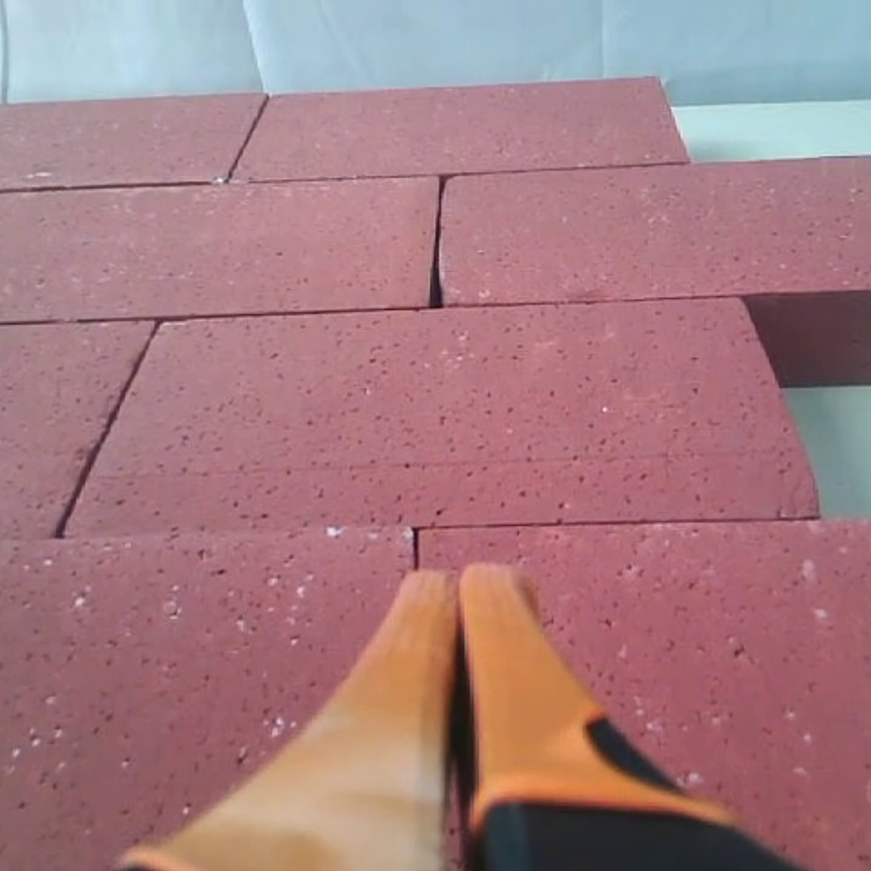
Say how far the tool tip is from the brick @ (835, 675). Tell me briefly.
6.0 inches in a straight line.

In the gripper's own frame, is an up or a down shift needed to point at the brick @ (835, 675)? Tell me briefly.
Shift down.

